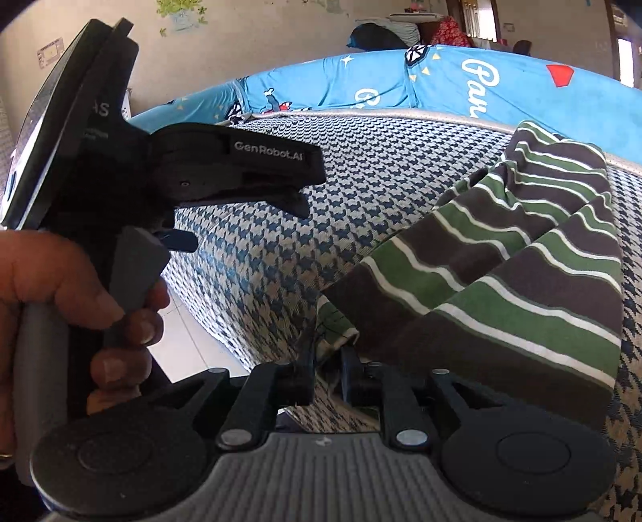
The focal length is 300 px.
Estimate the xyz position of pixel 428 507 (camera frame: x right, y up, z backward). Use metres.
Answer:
(0.018, -0.039, -0.038)

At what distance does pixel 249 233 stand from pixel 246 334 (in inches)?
4.03

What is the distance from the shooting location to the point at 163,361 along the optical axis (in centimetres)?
66.1

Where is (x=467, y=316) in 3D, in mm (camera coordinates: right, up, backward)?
(83, -22, -158)

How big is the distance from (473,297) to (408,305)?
0.041 meters

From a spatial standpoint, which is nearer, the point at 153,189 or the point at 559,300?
the point at 153,189

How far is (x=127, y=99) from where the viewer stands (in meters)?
0.964

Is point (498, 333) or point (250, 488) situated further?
point (498, 333)

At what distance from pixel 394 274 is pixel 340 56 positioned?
757mm

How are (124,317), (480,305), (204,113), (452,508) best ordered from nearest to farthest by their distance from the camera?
(452,508) < (124,317) < (480,305) < (204,113)

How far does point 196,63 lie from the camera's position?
1.353m

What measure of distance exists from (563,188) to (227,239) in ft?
1.225

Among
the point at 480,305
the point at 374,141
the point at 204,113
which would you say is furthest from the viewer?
the point at 204,113

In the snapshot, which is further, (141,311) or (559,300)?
(559,300)

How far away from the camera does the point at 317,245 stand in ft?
0.836

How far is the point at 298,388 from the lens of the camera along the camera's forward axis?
0.285 feet

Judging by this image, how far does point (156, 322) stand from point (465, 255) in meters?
0.195

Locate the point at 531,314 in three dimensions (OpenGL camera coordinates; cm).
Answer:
(12.4, -2.1, -14.6)

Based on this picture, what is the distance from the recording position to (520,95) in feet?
1.312

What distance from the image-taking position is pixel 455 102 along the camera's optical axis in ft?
1.646

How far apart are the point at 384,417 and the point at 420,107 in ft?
2.209

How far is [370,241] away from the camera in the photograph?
9.52 inches

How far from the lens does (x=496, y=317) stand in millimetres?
152
